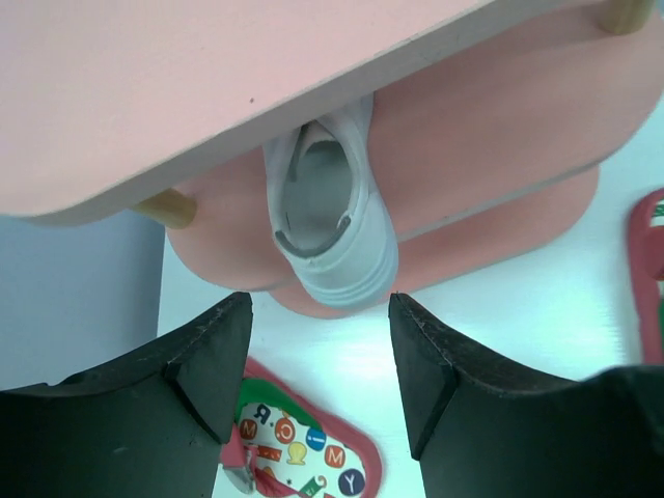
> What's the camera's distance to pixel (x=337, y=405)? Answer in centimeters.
45.4cm
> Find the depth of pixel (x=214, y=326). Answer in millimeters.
116mm
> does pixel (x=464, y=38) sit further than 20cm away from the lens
no
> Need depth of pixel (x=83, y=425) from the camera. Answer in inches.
2.4in
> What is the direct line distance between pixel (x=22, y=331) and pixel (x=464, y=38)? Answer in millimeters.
491mm
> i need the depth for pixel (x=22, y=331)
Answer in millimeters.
419mm
